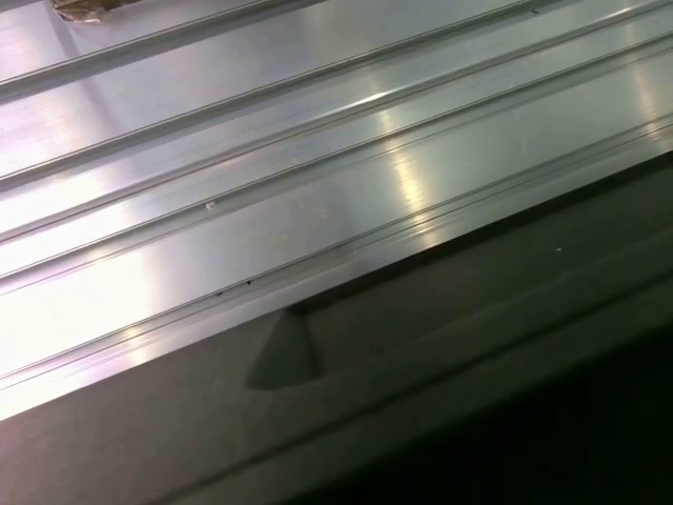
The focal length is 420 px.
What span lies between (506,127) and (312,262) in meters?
0.118

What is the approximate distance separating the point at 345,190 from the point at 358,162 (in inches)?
0.59

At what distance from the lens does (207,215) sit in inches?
7.51

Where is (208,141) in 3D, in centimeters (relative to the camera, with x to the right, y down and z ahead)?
(-5.8, -5.3, 18.9)

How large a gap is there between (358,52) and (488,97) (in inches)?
2.67

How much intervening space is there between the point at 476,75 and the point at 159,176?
16.0 centimetres

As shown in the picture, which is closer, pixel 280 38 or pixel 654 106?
pixel 280 38

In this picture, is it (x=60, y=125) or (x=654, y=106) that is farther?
(x=654, y=106)

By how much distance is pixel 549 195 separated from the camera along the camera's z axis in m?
0.211

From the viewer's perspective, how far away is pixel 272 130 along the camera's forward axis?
192mm

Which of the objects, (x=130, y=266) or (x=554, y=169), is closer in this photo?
(x=130, y=266)

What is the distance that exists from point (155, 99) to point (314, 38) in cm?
7.9

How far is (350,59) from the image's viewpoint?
0.195 meters

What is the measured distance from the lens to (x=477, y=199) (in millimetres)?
206

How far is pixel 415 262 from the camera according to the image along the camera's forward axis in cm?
20.1

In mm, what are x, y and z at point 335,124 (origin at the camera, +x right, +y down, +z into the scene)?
(0, -63, 197)

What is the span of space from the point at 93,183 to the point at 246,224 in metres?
0.070

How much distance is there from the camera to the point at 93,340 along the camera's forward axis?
187 mm

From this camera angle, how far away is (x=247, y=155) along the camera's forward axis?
0.630ft

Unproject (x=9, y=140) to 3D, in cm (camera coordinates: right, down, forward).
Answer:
(-14.3, -5.1, 17.9)

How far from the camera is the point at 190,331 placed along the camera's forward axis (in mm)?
192
